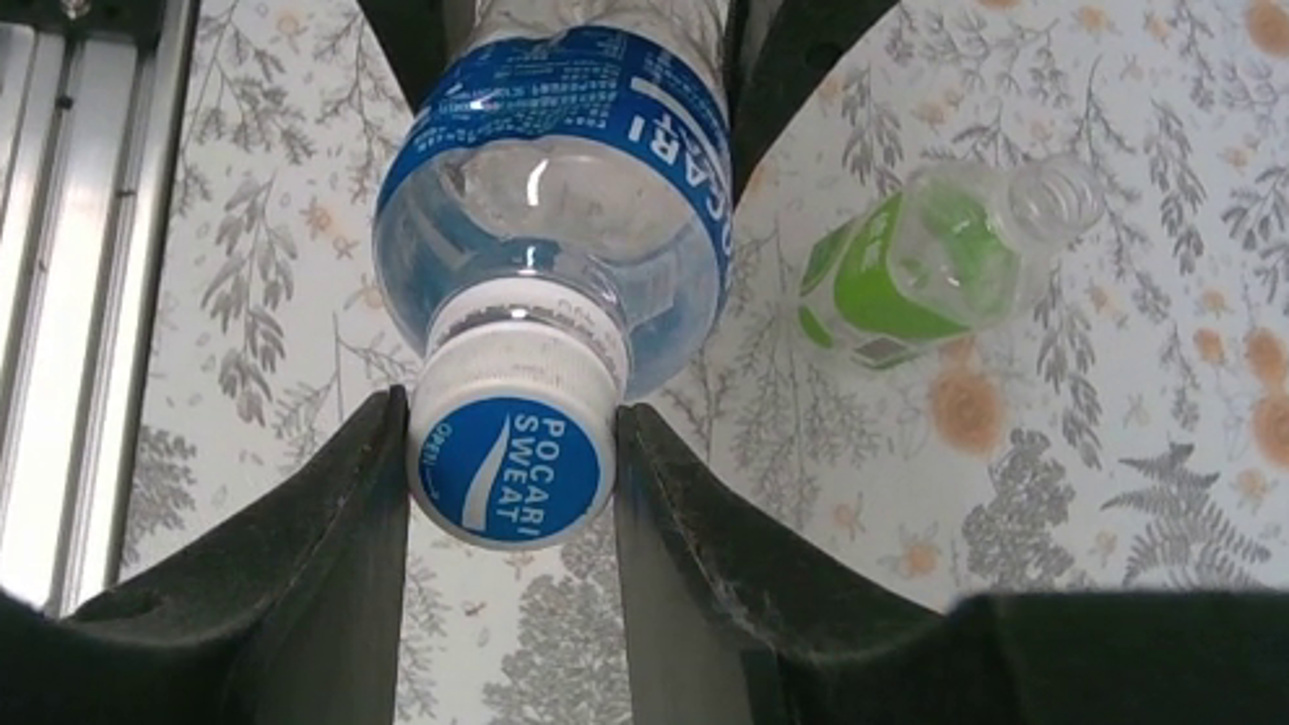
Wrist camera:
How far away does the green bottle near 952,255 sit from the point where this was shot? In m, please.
0.380m.

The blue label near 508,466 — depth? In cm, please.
11.5cm.

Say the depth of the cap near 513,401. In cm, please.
13.3cm.

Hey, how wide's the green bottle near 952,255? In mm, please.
65mm.

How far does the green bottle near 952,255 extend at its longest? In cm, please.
13.3cm.

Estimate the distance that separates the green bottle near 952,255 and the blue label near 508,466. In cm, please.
31.2cm.

